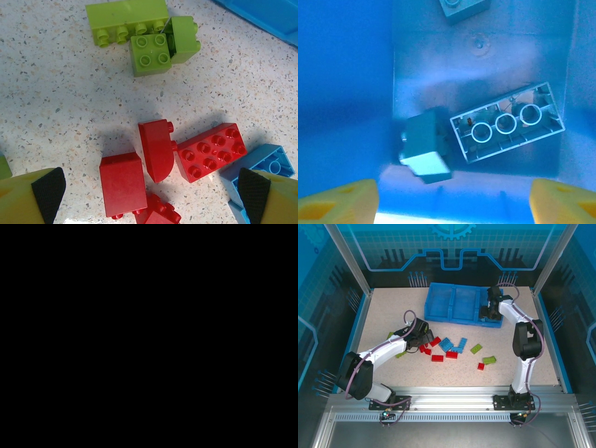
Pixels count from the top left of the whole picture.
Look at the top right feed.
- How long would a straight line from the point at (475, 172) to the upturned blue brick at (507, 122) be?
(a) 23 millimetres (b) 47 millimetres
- (b) 47 millimetres
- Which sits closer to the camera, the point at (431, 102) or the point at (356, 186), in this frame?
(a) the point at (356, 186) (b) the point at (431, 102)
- (a) the point at (356, 186)
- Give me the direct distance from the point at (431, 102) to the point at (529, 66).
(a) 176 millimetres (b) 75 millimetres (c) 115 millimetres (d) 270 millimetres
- (b) 75 millimetres
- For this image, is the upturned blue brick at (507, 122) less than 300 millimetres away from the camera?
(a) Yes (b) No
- (a) Yes
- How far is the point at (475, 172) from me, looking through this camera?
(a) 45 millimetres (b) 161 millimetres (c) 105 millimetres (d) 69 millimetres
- (b) 161 millimetres
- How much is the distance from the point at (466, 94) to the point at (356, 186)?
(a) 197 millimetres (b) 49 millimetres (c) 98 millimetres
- (c) 98 millimetres
